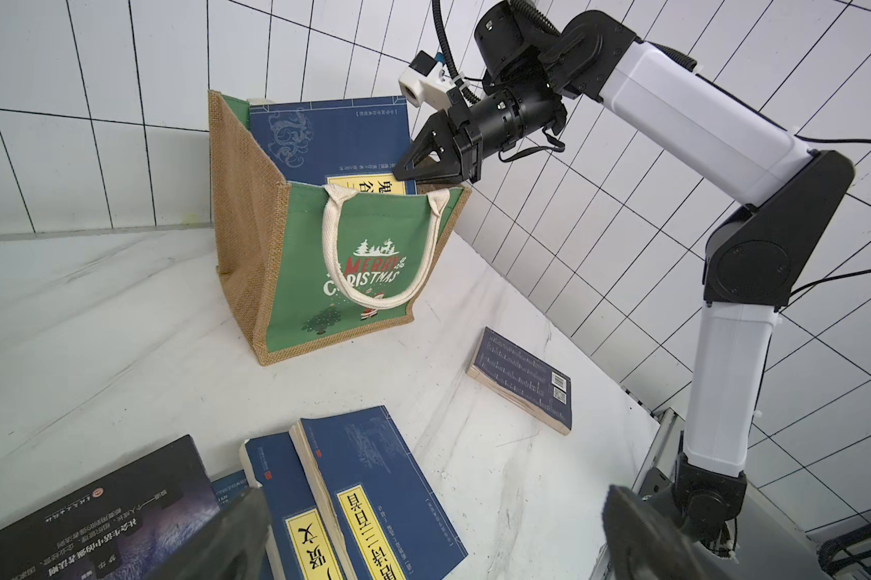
Reading the photo as a north-up map, which of the black book seen at (79, 531) or the navy book seen at (336, 138) would you reach first when walking in from its southern edge?

the black book

Annotating this image, I draw a line starting at the gripper and ending at the navy book seen at (336, 138). Does it head left or right?

left

Which horizontal direction in the image must a gripper holding the black book seen at (79, 531) go to deliver it to the navy book seen at (336, 138), right or left?

right

